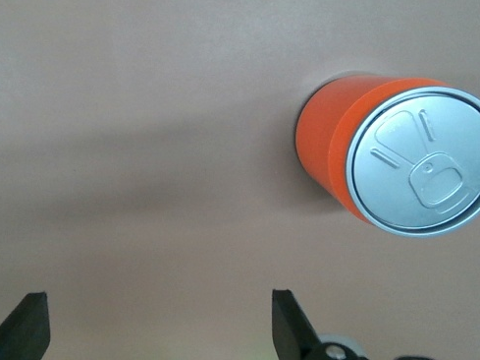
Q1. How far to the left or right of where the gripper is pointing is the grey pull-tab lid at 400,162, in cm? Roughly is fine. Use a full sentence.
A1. The left/right displacement of the grey pull-tab lid at 400,162 relative to the tool tip is 24 centimetres right.

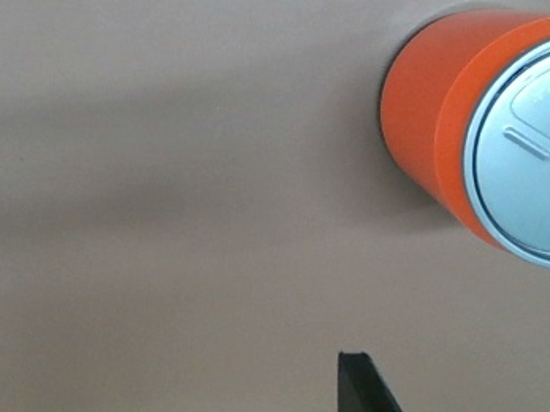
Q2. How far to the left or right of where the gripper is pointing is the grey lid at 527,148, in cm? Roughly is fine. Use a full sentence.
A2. The left/right displacement of the grey lid at 527,148 relative to the tool tip is 23 centimetres right.

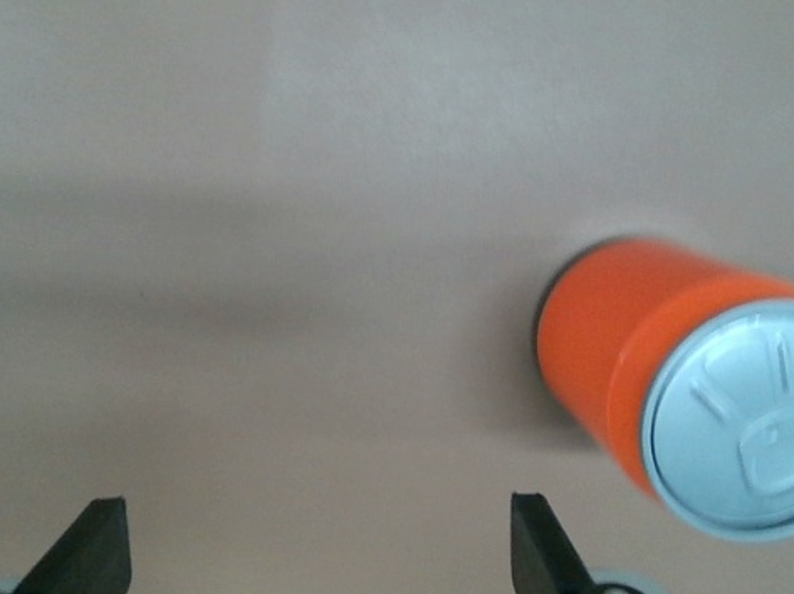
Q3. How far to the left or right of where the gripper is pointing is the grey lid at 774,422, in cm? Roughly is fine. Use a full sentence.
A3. The left/right displacement of the grey lid at 774,422 relative to the tool tip is 28 centimetres right.

